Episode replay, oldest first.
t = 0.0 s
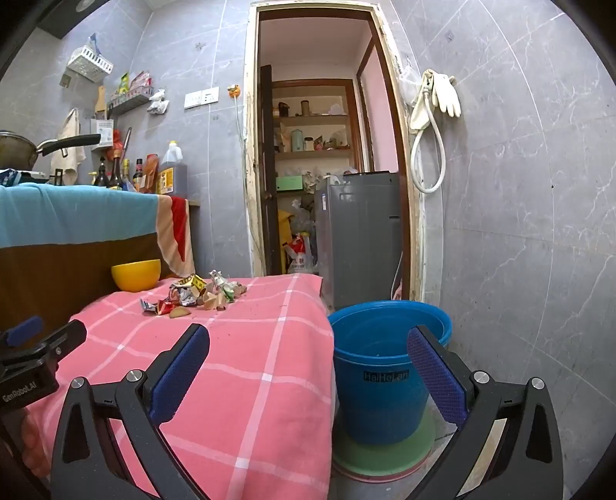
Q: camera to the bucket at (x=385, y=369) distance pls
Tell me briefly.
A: Depth: 12.5 inches.
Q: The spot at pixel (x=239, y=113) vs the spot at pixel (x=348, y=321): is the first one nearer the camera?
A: no
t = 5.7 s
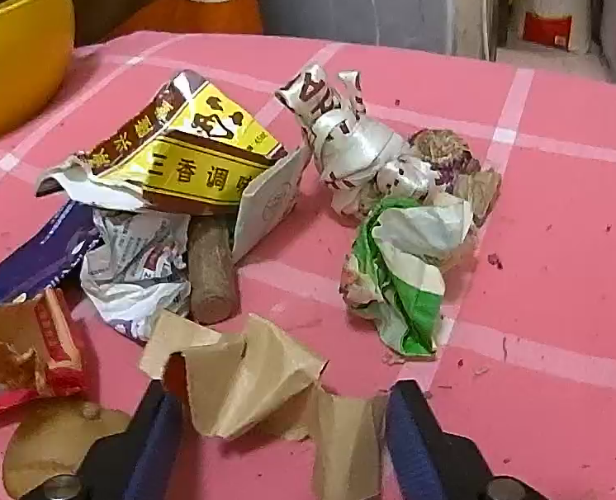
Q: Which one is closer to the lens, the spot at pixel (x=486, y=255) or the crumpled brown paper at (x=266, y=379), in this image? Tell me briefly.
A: I'd say the crumpled brown paper at (x=266, y=379).
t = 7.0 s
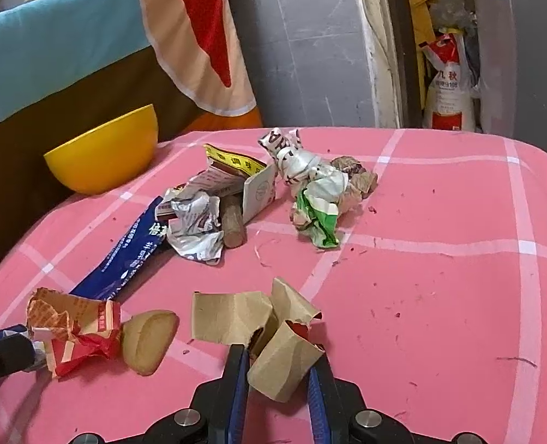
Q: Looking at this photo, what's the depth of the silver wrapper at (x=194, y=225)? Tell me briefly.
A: Somewhere near 7.9 inches.
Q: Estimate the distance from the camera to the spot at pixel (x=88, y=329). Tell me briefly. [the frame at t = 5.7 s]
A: It's 5.9 inches away.
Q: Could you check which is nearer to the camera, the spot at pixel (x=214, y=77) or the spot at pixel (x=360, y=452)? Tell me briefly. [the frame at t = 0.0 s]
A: The spot at pixel (x=360, y=452) is closer to the camera.
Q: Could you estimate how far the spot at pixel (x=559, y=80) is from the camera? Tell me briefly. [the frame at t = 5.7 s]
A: It's roughly 8.9 inches from the lens.
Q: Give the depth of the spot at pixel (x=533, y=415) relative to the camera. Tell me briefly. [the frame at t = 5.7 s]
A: Approximately 4.4 inches.
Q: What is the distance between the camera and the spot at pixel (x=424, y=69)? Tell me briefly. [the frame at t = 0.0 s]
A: It's roughly 29.5 inches from the lens.
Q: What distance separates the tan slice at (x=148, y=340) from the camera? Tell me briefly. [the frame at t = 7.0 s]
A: Close to 5.5 inches.
